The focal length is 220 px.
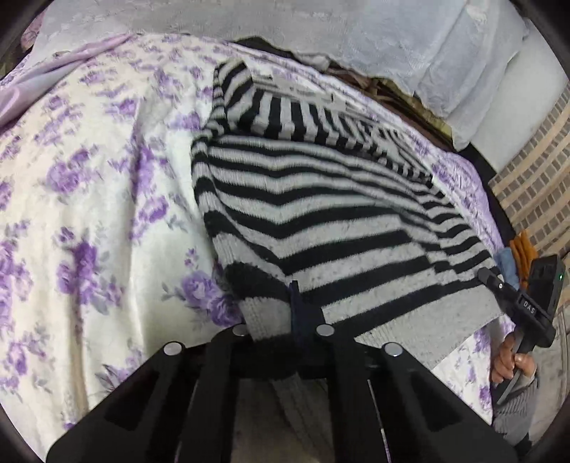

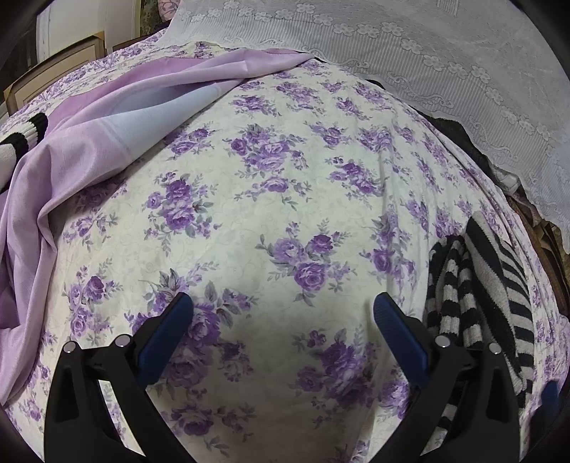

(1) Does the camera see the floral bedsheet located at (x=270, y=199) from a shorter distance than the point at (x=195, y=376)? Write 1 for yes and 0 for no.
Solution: 0
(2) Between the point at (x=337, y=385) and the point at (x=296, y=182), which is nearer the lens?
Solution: point at (x=337, y=385)
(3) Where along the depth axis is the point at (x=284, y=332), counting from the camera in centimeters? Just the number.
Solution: 10.9
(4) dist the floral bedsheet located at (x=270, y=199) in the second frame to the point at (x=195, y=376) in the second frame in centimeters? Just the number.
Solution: 12.9
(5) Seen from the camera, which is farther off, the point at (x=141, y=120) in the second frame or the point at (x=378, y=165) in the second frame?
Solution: point at (x=378, y=165) in the second frame
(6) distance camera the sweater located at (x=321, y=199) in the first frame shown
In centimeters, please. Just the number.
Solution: 17.2
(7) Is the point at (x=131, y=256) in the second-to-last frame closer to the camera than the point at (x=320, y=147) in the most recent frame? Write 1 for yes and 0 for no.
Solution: 1
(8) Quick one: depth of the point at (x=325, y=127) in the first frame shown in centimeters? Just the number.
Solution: 24.6
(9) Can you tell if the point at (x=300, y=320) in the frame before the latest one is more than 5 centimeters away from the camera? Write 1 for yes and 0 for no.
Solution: 1
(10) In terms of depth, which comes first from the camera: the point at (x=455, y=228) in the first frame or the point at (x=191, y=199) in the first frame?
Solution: point at (x=191, y=199) in the first frame
